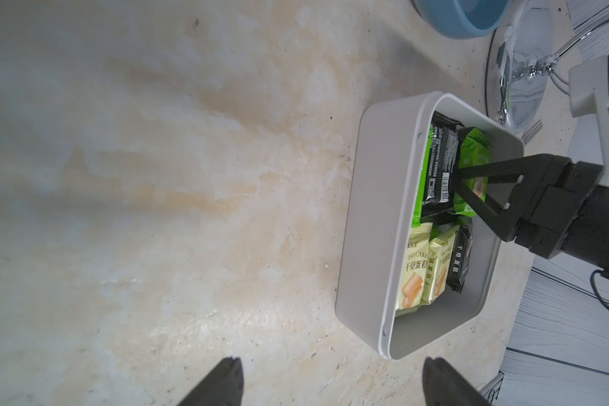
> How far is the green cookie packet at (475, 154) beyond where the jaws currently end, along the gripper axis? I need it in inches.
6.4 inches
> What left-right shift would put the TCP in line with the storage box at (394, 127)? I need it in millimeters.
48 millimeters right
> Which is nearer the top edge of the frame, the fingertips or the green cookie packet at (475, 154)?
the green cookie packet at (475, 154)
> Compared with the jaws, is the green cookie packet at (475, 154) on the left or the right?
right
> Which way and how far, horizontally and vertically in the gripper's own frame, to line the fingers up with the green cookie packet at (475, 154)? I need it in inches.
5.4 inches right, 1.5 inches up
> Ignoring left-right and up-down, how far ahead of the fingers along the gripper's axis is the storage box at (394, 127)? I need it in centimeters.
10.9 centimeters
